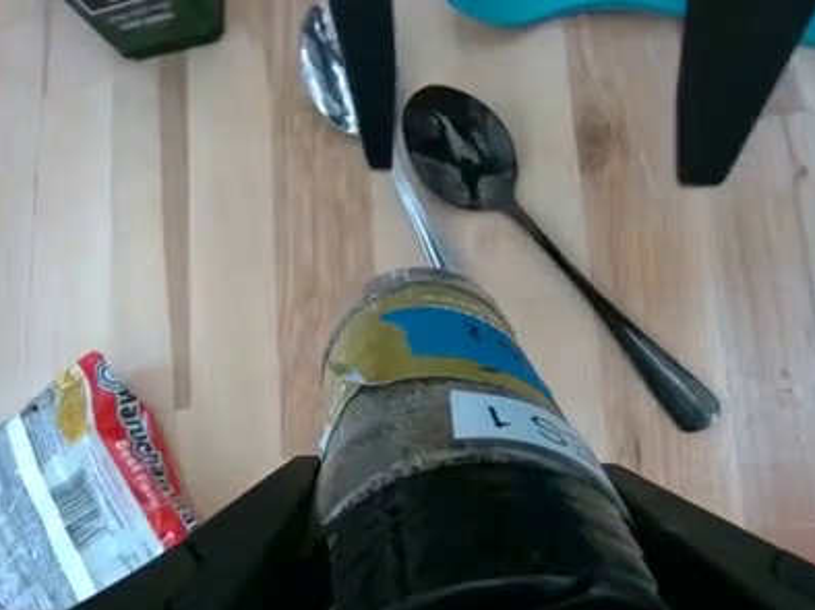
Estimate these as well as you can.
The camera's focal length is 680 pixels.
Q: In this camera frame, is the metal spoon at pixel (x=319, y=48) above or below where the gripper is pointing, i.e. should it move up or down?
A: up
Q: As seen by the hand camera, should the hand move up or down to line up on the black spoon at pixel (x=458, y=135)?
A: up
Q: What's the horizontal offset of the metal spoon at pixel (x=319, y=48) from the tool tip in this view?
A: 44 mm left
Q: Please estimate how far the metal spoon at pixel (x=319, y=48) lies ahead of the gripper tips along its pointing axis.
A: 223 mm
